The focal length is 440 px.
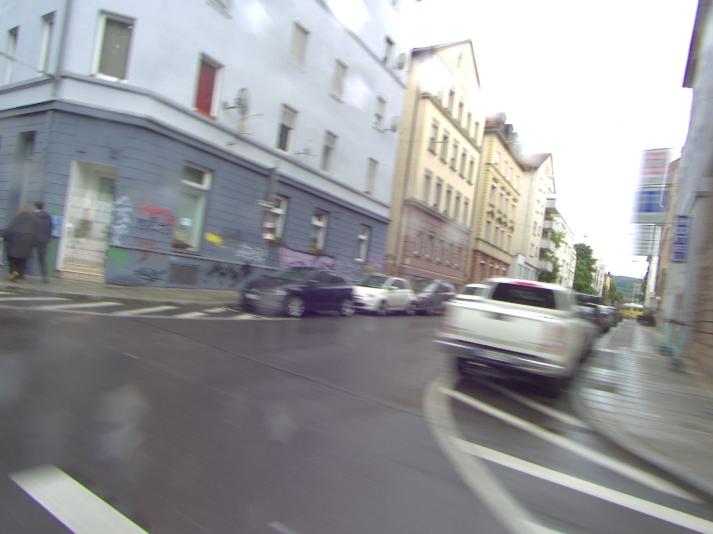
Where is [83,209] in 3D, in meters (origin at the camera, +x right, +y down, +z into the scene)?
(-7.61, -1.54, 12.72)

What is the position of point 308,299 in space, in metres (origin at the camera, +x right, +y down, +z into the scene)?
(-1.37, 0.92, 12.82)

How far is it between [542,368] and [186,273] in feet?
38.1

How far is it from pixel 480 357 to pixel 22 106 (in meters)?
14.6

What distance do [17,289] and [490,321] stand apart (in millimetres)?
10345

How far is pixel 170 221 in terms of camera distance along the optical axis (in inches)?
539

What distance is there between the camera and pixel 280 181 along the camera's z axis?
17331 mm

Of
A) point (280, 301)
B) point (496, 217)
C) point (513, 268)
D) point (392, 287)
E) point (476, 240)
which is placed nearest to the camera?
point (280, 301)

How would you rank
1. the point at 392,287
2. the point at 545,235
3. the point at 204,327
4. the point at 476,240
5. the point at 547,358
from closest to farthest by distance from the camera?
the point at 547,358
the point at 204,327
the point at 392,287
the point at 476,240
the point at 545,235

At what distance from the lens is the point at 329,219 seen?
2023 centimetres

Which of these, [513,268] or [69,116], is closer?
[69,116]

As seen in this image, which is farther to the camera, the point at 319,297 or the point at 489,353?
the point at 319,297

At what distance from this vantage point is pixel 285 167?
57.7 feet

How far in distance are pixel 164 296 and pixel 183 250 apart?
245 cm

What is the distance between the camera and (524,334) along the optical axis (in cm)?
614

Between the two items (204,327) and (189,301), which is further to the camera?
(189,301)

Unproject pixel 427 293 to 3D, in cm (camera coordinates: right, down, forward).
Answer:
(320, 117, 1961)

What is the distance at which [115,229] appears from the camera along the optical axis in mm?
12642

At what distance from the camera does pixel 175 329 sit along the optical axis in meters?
8.48

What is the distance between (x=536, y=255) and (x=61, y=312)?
57.9 meters

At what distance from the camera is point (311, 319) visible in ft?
41.5

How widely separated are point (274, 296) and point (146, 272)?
413 centimetres

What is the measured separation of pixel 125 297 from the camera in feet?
36.3
